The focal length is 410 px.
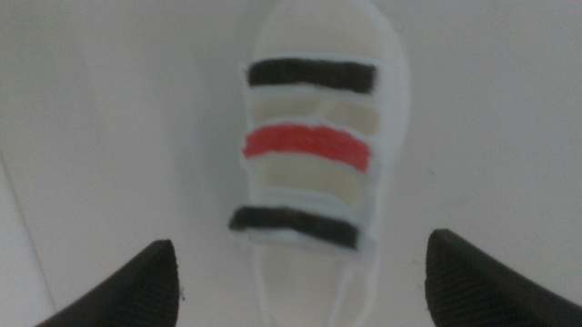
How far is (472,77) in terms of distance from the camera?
0.135 meters

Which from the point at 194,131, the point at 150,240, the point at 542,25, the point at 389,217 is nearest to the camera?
the point at 542,25

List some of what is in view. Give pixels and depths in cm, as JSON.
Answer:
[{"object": "shoe", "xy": [309, 163], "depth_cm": 12.4}]

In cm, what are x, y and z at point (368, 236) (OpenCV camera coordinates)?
(2.8, 2.8, 16.0)

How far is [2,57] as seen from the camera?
8.13 inches

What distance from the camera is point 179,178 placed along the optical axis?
0.609 feet

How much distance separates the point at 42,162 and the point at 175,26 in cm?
10.8

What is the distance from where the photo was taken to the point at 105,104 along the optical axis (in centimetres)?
19.1

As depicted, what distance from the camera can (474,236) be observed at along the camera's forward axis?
5.75 inches

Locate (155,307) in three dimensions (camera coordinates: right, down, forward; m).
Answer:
(-0.034, 0.035, 0.101)

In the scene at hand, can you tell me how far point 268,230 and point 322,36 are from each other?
2.80 inches

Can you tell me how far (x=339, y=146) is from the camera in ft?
0.404

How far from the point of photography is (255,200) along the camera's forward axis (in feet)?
0.429

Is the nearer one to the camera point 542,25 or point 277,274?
point 542,25

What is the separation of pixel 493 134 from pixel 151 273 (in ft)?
0.370

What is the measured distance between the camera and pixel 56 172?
21.1cm

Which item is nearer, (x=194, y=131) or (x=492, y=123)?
(x=492, y=123)

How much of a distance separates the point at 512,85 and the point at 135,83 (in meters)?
0.149
